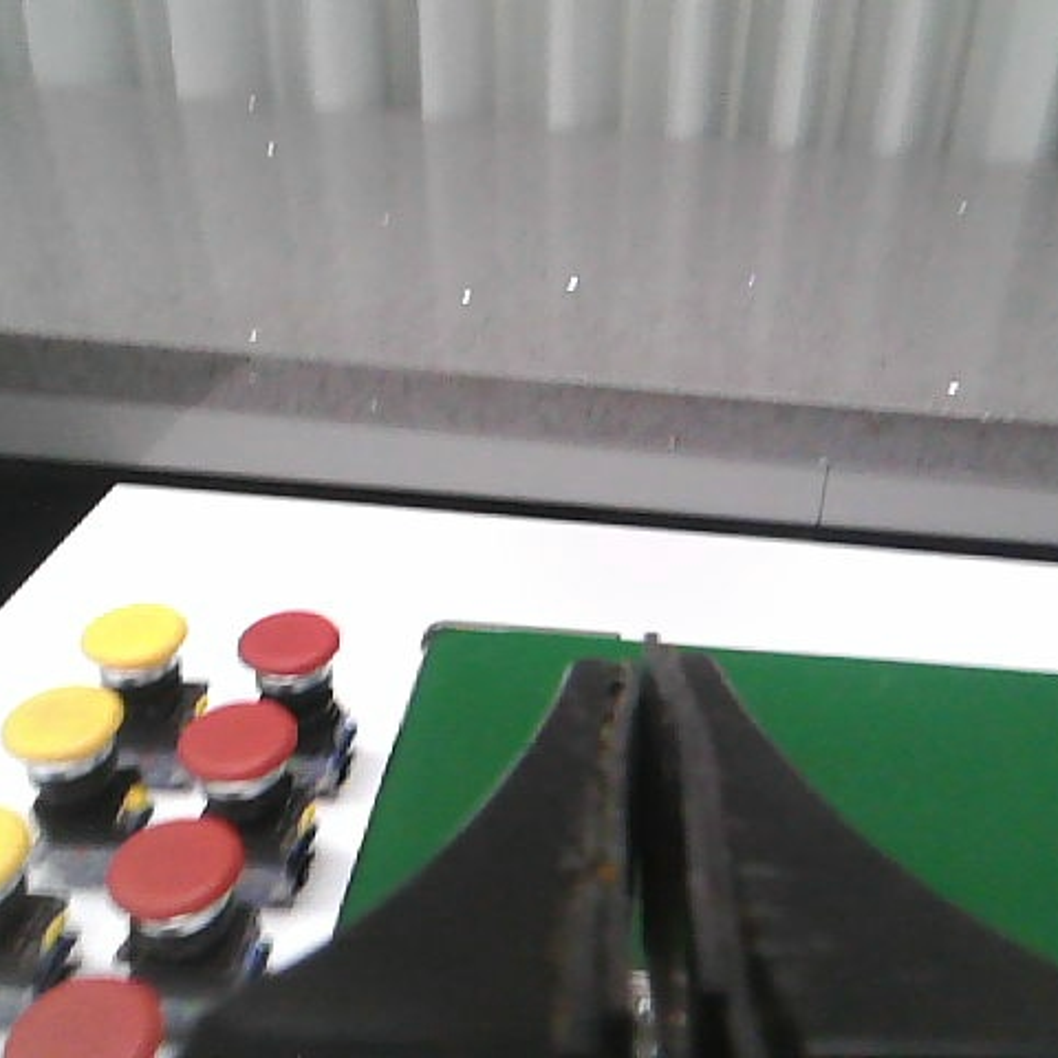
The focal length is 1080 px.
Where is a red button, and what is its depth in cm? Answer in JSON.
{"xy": [232, 743], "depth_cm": 36.9}
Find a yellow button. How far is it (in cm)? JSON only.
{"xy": [62, 726], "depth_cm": 37.2}
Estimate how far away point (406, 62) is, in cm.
103.9
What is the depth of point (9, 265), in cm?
67.6
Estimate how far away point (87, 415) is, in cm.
62.8
